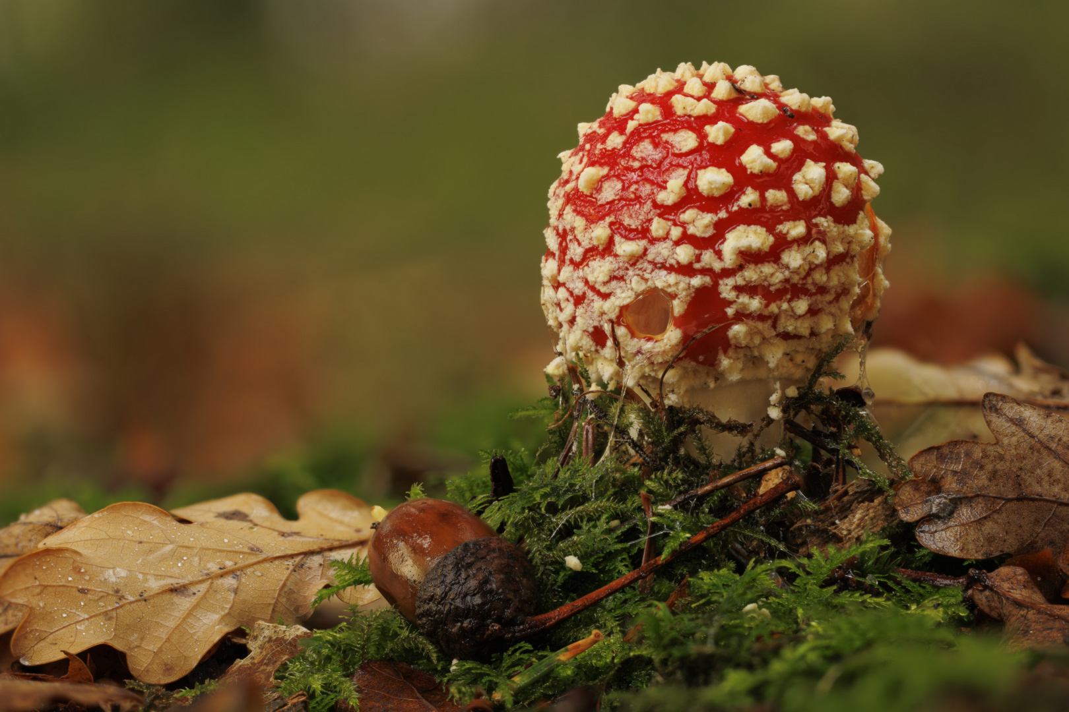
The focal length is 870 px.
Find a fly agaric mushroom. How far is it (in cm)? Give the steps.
Location: (712, 236)
Opposite edges: (555, 329), (856, 153)
Apparent span = √((856 − 555)² + (329 − 153)²) = 349 px
Real span ≈ 4.3 cm
Depth = focal length × real span ÷ apparent span = 870 × 4.3 ÷ 349 = 10.7 cm
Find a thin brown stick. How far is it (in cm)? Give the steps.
Location: (652, 565)
Opposite edges: (507, 639), (800, 482)
Apparent span = √((800 − 507)² + (639 − 482)²) = 332 px
Real span ≈ 3.6 cm
Depth = focal length × real span ÷ apparent span = 870 × 3.6 ÷ 332 = 9.4 cm
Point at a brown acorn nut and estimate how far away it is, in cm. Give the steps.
Location: (417, 546)
Opposite edges: (377, 587), (460, 505)
Apparent span = √((460 − 377)² + (587 − 505)²) = 117 px
Real span ≈ 1.4 cm
Depth = focal length × real span ÷ apparent span = 870 × 1.4 ÷ 117 = 10.4 cm
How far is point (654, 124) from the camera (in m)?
0.108
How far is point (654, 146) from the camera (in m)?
0.106
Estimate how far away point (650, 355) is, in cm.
10.8
